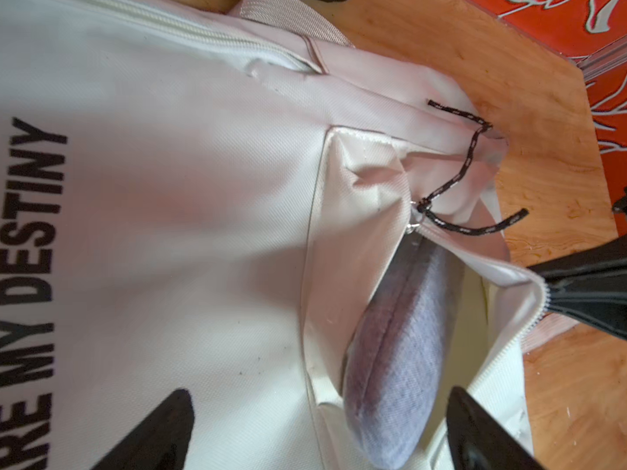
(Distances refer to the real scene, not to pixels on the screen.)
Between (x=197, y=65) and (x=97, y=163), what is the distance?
7.0 cm

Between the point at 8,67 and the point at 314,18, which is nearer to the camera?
the point at 8,67

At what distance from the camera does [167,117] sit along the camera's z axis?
15.1 centimetres

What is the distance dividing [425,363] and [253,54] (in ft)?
0.581

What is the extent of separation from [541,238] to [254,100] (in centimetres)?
42.8

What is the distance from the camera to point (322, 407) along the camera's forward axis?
0.179 metres

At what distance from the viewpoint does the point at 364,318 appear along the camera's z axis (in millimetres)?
130

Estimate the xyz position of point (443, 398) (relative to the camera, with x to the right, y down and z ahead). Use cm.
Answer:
(6.5, 7.7, 14.6)

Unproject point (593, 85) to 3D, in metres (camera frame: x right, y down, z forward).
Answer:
(0.610, -0.304, 0.630)

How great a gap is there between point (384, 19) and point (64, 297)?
36.6 cm

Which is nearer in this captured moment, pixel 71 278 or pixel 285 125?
pixel 71 278

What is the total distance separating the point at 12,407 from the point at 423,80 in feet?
1.059

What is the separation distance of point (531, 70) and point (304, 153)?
51.1 cm

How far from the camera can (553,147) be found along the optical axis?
1.536 ft

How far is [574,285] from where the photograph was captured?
11.8 centimetres

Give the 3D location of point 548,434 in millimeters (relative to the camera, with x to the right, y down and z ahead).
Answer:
(273, 217, 337)

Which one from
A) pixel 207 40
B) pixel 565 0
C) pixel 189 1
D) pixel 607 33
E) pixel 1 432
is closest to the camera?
pixel 1 432

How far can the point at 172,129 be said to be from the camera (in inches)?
5.95

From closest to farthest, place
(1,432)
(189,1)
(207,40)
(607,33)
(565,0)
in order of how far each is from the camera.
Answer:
(1,432) < (207,40) < (189,1) < (565,0) < (607,33)

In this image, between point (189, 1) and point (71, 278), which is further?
point (189, 1)

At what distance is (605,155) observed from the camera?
613 mm

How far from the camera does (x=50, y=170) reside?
0.134 meters

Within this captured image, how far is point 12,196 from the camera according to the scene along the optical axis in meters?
0.128
